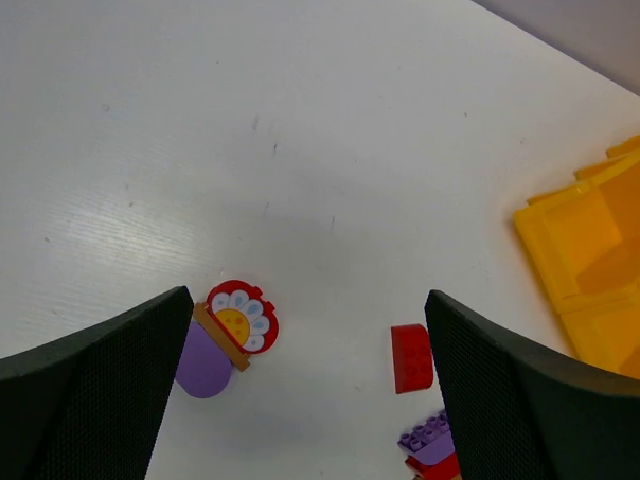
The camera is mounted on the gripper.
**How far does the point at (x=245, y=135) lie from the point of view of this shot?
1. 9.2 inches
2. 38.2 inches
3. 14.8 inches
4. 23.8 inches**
3

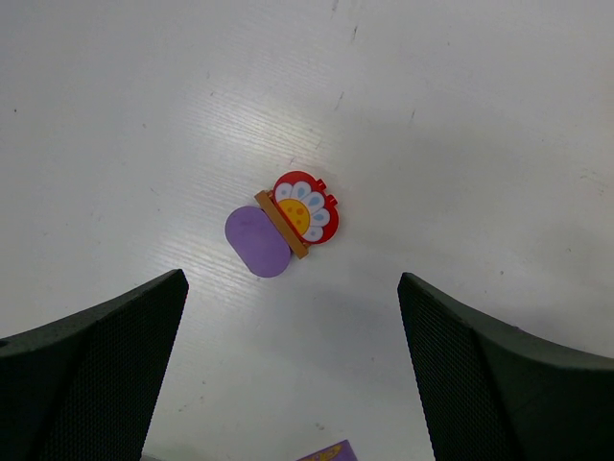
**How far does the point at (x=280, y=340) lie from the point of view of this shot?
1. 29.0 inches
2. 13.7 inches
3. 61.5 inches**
2

